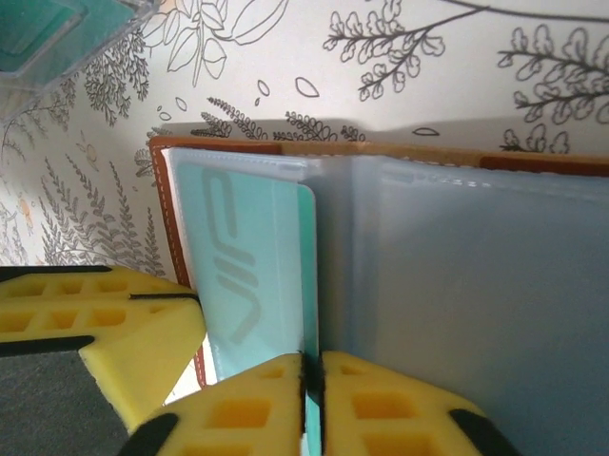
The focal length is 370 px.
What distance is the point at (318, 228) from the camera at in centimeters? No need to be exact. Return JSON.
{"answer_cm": 8}
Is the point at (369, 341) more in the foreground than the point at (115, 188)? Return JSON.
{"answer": true}
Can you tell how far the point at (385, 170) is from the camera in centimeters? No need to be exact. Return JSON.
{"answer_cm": 7}
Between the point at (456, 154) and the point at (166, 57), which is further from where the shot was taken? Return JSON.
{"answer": "point at (166, 57)"}
